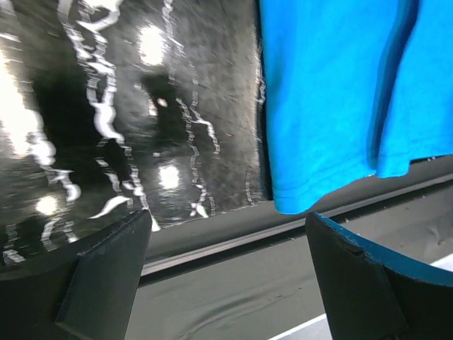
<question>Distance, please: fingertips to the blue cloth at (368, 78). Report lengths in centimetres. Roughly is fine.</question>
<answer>I estimate 15 cm.</answer>
